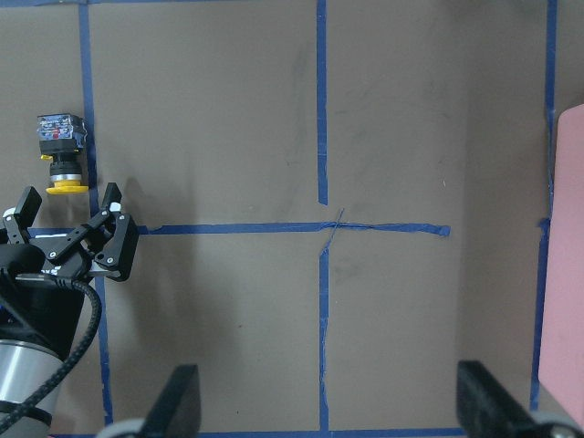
The spot at pixel 235,351 is at a depth of 47.6 cm.
The spot at pixel 44,422 has a depth from the camera of 30.8 cm.
In this image, the depth of the spot at pixel 478,125 is roughly 44.7 cm.
The distance of the spot at pixel 104,422 from the spot at pixel 493,21 is about 61.2 cm.
From where the picture was taken, the spot at pixel 293,325 is about 47.2 cm away.
The camera sees the spot at pixel 70,53 at a depth of 44.2 cm.
Seen from the camera, the spot at pixel 104,422 lies at a depth of 48.7 cm.
